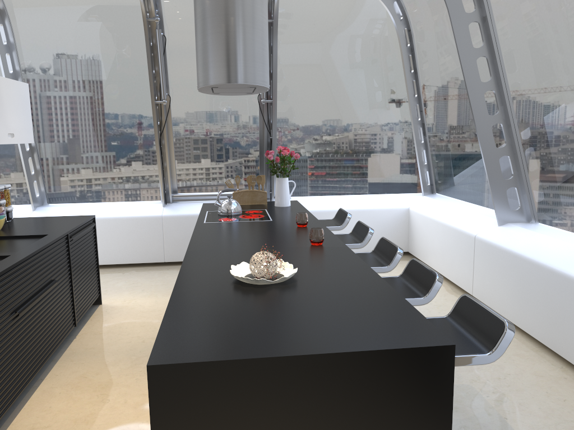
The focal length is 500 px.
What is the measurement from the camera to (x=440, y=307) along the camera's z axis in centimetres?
448

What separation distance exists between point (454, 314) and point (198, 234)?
1.98 m

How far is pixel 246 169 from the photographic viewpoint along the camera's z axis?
20.9 ft

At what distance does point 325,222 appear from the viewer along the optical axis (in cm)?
465

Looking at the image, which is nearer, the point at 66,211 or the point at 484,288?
the point at 484,288

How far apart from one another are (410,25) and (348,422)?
16.9 ft

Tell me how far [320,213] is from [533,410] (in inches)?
144

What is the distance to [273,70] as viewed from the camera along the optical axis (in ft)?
18.3

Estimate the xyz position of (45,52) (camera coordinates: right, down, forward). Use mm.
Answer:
(-2678, -1801, 5516)

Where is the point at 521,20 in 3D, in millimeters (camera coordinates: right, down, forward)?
(1782, -1480, 3776)

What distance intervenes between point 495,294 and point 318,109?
3.09 m

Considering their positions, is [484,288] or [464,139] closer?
[484,288]

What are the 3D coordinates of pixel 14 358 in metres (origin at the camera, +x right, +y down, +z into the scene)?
(-1.54, 0.81, 2.81)

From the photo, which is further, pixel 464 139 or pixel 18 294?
pixel 464 139

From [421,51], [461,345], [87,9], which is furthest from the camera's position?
[421,51]

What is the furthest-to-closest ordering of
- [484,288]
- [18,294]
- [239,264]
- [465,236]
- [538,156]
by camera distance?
[465,236] > [484,288] > [538,156] > [18,294] > [239,264]

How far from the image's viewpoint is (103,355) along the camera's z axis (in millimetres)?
3602

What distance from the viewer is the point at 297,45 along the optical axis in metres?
5.79

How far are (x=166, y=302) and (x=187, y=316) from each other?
2.90 m

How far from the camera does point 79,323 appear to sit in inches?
166

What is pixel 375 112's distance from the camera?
6.25 metres

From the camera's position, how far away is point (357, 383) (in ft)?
5.37

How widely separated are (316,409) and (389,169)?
528 centimetres
